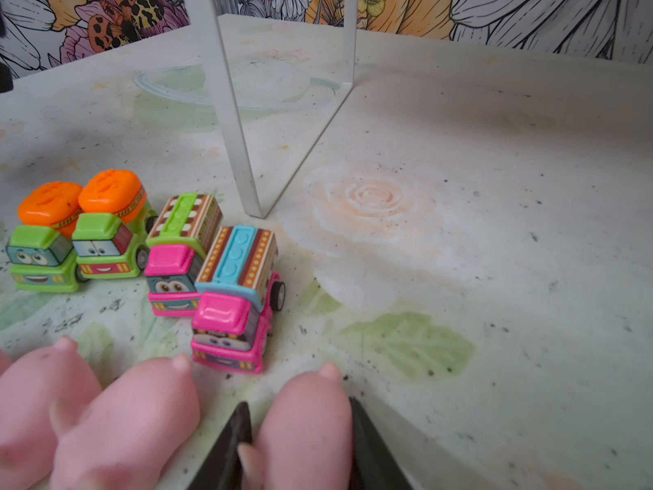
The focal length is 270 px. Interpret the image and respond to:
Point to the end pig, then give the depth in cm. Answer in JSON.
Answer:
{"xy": [303, 441], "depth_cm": 6.9}

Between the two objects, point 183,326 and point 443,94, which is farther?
point 443,94

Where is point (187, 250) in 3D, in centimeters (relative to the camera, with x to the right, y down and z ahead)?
(-5.9, 0.3, 11.1)

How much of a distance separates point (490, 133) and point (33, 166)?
14.73 inches

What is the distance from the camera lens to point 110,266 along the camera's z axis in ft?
0.417

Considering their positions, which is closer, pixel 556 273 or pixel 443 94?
pixel 556 273

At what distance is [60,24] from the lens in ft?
1.357

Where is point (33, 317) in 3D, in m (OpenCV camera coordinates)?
(-0.148, 0.034, 0.122)

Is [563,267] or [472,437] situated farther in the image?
[563,267]

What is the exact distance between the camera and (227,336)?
94 mm

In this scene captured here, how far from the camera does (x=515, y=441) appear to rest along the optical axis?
97 mm

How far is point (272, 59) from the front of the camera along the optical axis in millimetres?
367

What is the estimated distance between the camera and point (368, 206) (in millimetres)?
175

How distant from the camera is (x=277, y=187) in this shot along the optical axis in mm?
186

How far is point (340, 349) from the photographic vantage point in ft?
0.380

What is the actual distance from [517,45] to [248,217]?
1.342 ft

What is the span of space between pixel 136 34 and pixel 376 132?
1.833 feet

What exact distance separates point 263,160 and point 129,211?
0.341ft
